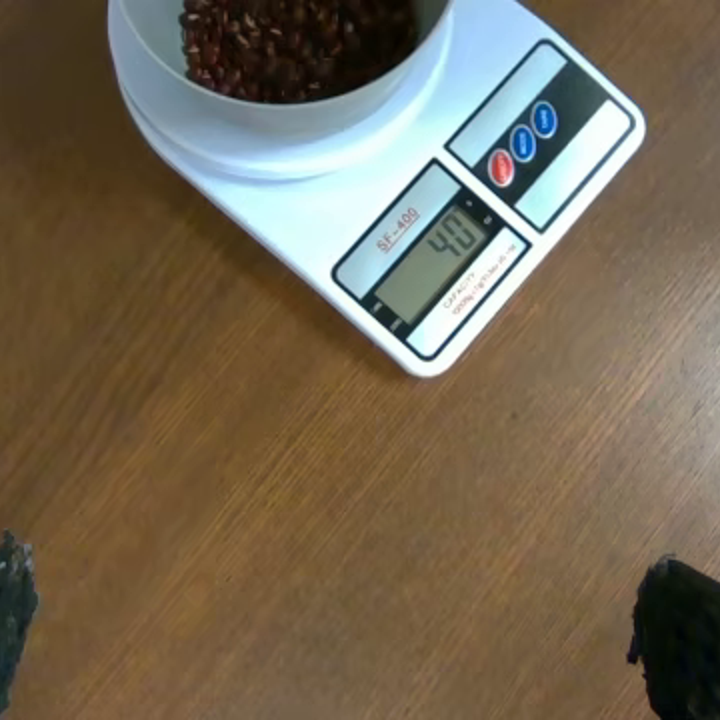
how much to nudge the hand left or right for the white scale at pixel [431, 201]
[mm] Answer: From here, 37 millimeters to the right.
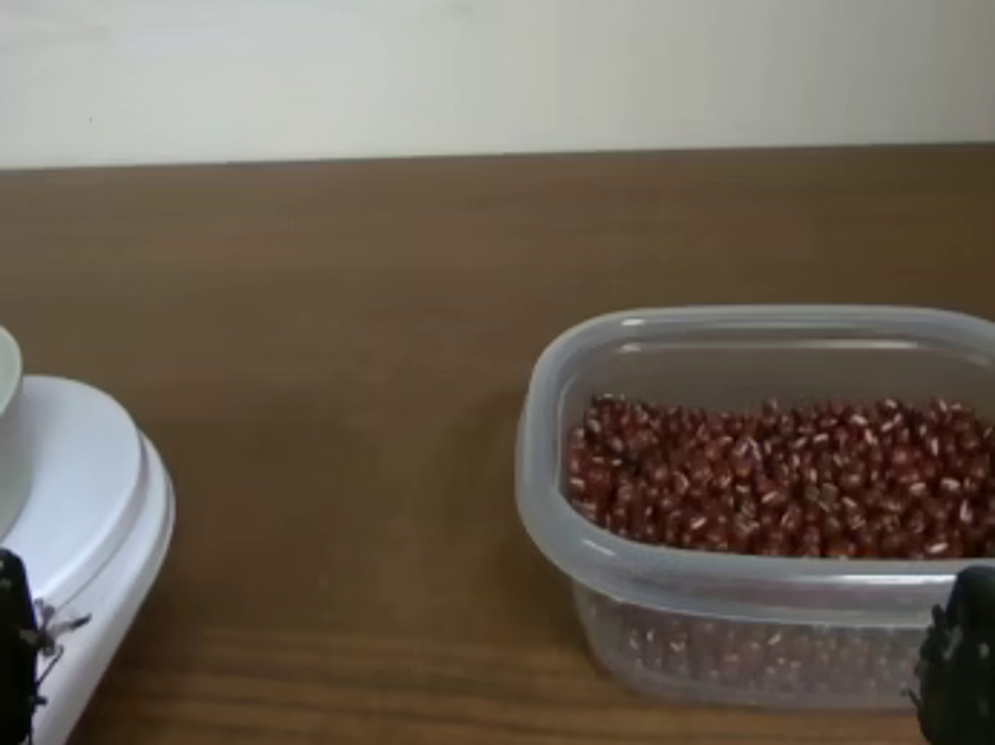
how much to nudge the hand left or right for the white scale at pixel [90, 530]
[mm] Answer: From here, 130 millimeters to the left.
